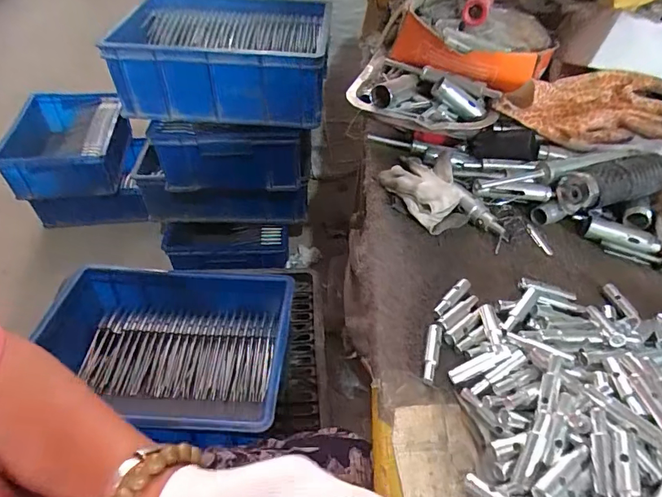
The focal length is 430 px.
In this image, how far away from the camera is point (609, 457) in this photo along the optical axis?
27.6cm

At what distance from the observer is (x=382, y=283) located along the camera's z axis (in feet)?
1.340

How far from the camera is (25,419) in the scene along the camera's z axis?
28.8 cm

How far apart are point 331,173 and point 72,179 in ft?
2.497

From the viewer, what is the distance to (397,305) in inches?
15.44

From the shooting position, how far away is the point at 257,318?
0.691m

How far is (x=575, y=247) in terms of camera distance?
475 mm

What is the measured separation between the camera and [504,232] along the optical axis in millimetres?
463

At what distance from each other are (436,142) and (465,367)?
0.311 m

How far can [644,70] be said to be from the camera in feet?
1.678

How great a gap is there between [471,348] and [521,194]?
20.5 cm

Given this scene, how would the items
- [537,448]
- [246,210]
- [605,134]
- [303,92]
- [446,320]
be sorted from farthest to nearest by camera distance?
1. [246,210]
2. [303,92]
3. [605,134]
4. [446,320]
5. [537,448]

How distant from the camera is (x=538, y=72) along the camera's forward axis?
0.530m

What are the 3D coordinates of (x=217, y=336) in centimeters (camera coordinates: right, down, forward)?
(-17.9, 13.9, 67.7)

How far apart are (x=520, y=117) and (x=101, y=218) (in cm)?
109.9

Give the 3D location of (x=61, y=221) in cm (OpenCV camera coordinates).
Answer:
(-75.3, -7.5, 119.4)

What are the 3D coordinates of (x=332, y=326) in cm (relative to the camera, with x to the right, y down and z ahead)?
(0.2, 18.4, 102.4)

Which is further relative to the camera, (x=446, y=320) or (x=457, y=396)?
(x=446, y=320)

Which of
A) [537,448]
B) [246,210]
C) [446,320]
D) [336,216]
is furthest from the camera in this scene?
[336,216]

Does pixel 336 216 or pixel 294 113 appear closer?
pixel 294 113

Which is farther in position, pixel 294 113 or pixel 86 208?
pixel 86 208

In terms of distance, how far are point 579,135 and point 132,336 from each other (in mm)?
683

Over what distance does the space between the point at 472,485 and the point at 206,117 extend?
772mm
